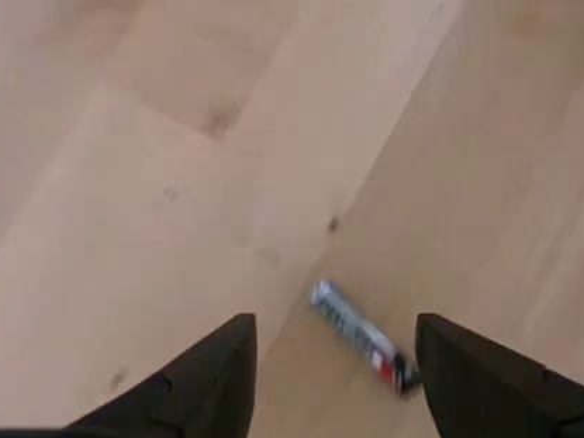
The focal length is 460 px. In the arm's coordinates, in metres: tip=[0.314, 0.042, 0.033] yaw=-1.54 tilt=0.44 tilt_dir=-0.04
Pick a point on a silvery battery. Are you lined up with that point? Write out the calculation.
Silvery battery: pixel (359, 335)
Going straight down, the gripper lands at: (328, 327)
Error right in the image ~ 0.011 m
Error up in the image ~ -0.003 m
Image right, in the arm's axes = (cos(yaw), sin(yaw)) = (cos(-1.54), sin(-1.54)) = (0.031, -1.000)
Image up, in the arm's axes = (-sin(yaw), cos(yaw)) = (1.000, 0.031)
Move = error right * image right + error up * image up = 0.011 * (0.031, -1.000) + (-0.003) * (1.000, 0.031) = (-0.003, -0.011) m
New position = tip + move = (0.314, 0.042) + (-0.003, -0.011) = (0.311, 0.031) m
Distance to move = sqrt((-0.003)**2 + (-0.011)**2) = 0.011 m
Lined up (within 0.02 m)? 0.011 < 0.02, so yes
